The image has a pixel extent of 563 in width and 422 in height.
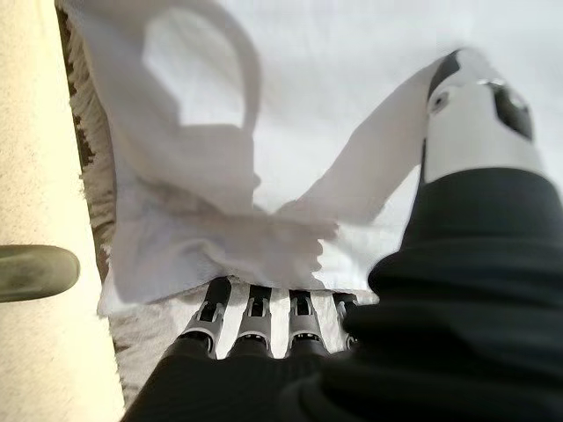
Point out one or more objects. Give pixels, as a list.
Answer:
- sheet [221,238]

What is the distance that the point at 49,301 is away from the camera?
1.018ft
